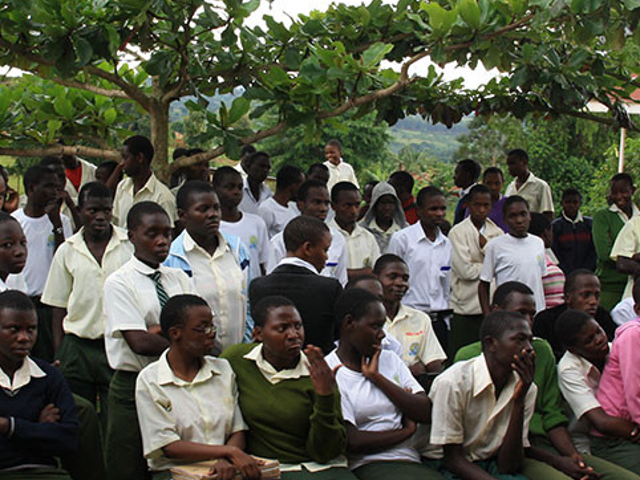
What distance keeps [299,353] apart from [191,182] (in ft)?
4.08

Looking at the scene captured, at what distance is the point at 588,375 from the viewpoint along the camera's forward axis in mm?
5309

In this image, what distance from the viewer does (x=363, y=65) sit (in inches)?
247

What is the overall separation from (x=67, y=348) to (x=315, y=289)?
4.12ft

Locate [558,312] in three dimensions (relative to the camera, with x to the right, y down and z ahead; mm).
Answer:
(1617, 491, 7289)

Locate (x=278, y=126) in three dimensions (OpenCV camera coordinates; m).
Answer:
(-0.26, -0.71, 6.78)

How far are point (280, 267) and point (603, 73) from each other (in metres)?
3.18

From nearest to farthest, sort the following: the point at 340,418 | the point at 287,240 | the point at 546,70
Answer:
the point at 340,418, the point at 287,240, the point at 546,70

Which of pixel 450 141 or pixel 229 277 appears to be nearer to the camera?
pixel 229 277

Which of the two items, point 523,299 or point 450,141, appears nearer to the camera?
point 523,299

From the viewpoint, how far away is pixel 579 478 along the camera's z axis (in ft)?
16.3

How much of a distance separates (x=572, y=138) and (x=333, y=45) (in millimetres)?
13055

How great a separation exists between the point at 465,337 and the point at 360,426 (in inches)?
104

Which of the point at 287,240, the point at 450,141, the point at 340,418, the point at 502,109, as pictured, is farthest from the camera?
the point at 450,141

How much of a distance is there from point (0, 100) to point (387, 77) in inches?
93.8

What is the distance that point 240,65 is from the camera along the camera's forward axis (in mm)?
6785

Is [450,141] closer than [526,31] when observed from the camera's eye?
No

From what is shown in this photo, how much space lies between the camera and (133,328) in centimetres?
492

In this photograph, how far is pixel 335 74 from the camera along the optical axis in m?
6.34

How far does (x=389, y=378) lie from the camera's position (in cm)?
500

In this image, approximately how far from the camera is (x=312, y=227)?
5628 mm

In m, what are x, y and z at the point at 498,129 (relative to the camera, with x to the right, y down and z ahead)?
(3.22, -2.00, 19.41)

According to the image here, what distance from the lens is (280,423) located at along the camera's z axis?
4741 millimetres
